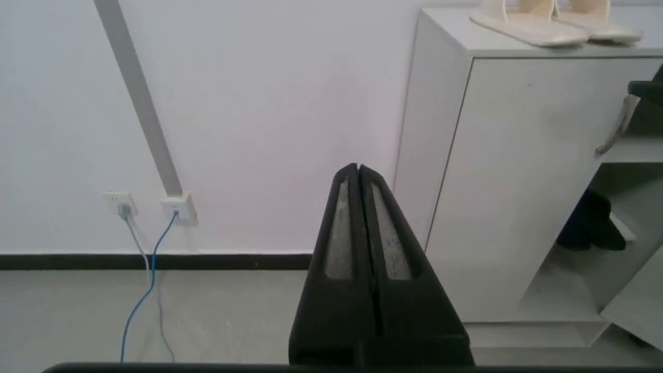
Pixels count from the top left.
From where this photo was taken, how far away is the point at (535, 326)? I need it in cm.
103.3 centimeters
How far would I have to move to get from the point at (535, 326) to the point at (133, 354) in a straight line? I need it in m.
1.215 meters
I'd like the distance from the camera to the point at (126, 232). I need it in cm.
110.6 centimeters
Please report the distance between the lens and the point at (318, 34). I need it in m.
0.740 meters
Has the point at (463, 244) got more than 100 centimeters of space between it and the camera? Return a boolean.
false
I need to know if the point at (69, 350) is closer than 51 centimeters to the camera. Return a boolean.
false
